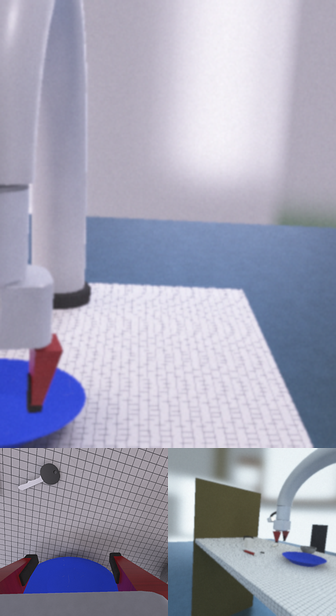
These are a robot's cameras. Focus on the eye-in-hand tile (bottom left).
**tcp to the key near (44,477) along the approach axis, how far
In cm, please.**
~6.5 cm.

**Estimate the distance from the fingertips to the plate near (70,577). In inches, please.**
~4.3 in.

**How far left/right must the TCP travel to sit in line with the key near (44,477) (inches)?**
Left 1.6 in.

